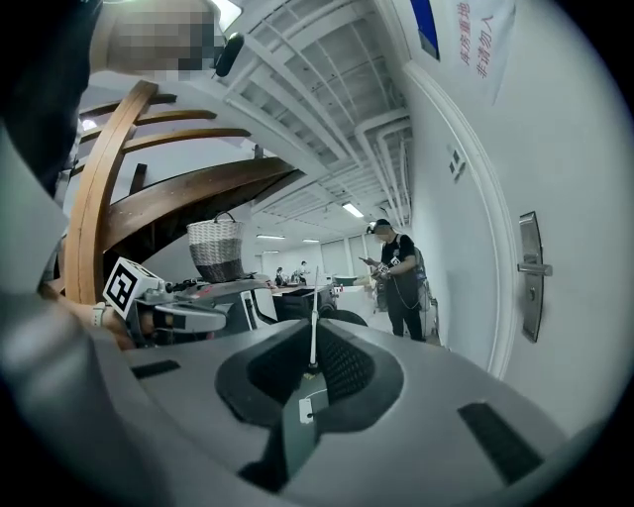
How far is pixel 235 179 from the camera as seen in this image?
1032mm

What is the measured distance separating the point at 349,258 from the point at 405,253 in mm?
3881

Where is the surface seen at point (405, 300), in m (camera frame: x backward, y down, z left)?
(-1.374, 0.533, -0.914)

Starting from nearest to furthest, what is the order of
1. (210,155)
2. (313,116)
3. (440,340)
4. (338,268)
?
(313,116) → (440,340) → (210,155) → (338,268)

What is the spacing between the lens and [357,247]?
516.4 centimetres

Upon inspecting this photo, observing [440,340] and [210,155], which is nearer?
[440,340]

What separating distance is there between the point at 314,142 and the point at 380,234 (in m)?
1.41

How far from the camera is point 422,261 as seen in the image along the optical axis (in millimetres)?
1420

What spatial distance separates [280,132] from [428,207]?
1897 millimetres

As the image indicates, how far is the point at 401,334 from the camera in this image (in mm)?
1524

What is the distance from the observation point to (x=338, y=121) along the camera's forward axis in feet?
4.39

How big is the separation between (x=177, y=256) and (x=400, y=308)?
119.58 inches

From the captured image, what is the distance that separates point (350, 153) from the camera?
1578mm

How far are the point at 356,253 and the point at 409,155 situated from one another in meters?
3.78

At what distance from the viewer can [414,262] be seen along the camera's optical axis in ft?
4.16

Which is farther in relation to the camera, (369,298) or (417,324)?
(369,298)

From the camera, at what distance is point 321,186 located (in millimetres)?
2827

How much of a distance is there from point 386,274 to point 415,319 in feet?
2.11

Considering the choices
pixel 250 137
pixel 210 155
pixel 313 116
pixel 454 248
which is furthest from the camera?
pixel 210 155

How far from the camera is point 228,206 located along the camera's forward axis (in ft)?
6.50

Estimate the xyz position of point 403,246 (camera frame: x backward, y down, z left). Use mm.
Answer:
(-1413, -32, -887)

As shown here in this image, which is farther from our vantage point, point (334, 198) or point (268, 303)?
point (334, 198)

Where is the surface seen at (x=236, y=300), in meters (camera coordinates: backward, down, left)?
(-0.864, 0.330, 0.519)
